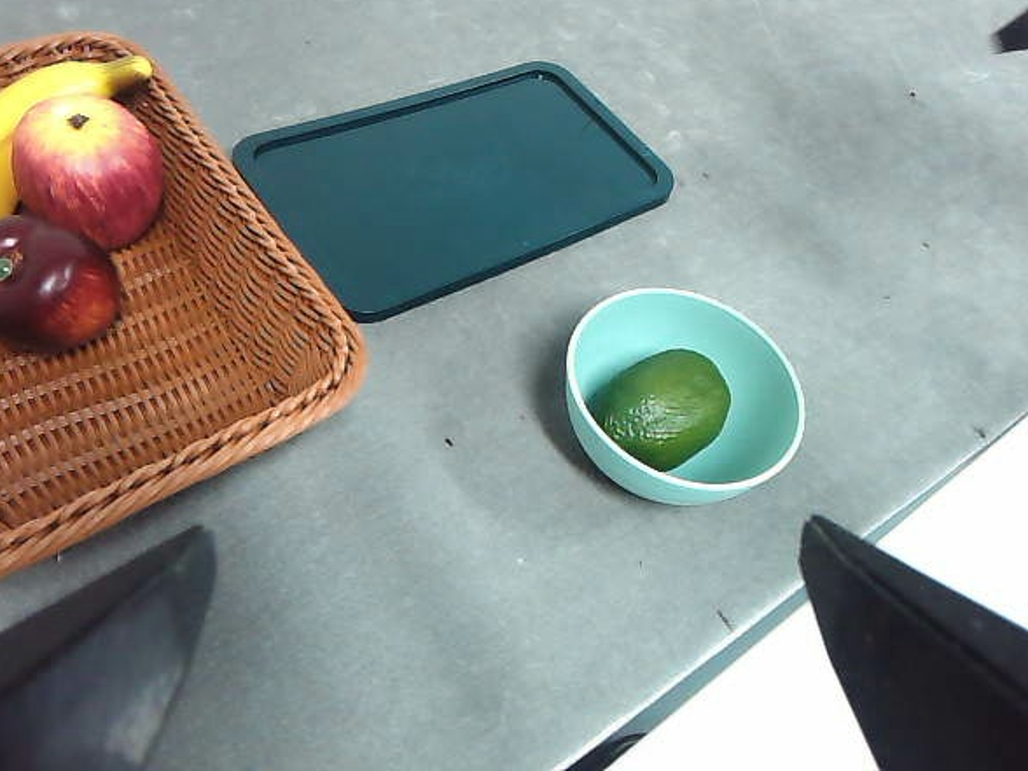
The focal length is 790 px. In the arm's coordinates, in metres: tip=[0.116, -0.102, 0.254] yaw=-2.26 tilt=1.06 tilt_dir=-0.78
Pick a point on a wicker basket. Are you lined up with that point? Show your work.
Wicker basket: at (231, 350)
Spot straight below the gripper: below the image
Gap right in the image ≈ -0.112 m
Gap up in the image ≈ 0.206 m
Image right, in the arm's axes = (cos(yaw), sin(yaw)) = (cos(-2.26), sin(-2.26)) = (-0.636, -0.772)
Image up, in the arm's axes = (-sin(yaw), cos(yaw)) = (0.772, -0.636)
Move = gap right × image right + gap up × image up = -0.112 × (-0.636, -0.772) + 0.206 × (0.772, -0.636) = (0.230, -0.045) m
New position = tip + move = (0.116, -0.102) + (0.230, -0.045) = (0.346, -0.147) m
Distance to move = √(0.230² + (-0.045)²) = 0.234 m
Lined up (within 0.02 m)? 0.234 ≥ 0.02, so no
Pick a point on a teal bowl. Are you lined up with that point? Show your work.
Teal bowl: at (632, 326)
Spot straight below the gripper: below the image
Gap right in the image ≈ 0.098 m
Gap up in the image ≈ 0.231 m
Image right, in the arm's axes = (cos(yaw), sin(yaw)) = (cos(-2.26), sin(-2.26)) = (-0.636, -0.772)
Image up, in the arm's axes = (-sin(yaw), cos(yaw)) = (0.772, -0.636)
Move = gap right × image right + gap up × image up = 0.098 × (-0.636, -0.772) + 0.231 × (0.772, -0.636) = (0.116, -0.223) m
New position = tip + move = (0.116, -0.102) + (0.116, -0.223) = (0.232, -0.325) m
Distance to move = √(0.116² + (-0.223)²) = 0.251 m
Lined up (within 0.02 m)? 0.251 ≥ 0.02, so no
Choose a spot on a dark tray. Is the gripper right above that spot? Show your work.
Dark tray: at (411, 198)
Spot straight below the gripper: below the image
Gap right in the image ≈ -0.029 m
Gap up in the image ≈ 0.345 m
Image right, in the arm's axes = (cos(yaw), sin(yaw)) = (cos(-2.26), sin(-2.26)) = (-0.636, -0.772)
Image up, in the arm's axes = (-sin(yaw), cos(yaw)) = (0.772, -0.636)
Move = gap right × image right + gap up × image up = -0.029 × (-0.636, -0.772) + 0.345 × (0.772, -0.636) = (0.285, -0.197) m
New position = tip + move = (0.116, -0.102) + (0.285, -0.197) = (0.401, -0.299) m
Distance to move = √(0.285² + (-0.197)²) = 0.346 m
Lined up (within 0.02 m)? 0.346 ≥ 0.02, so no
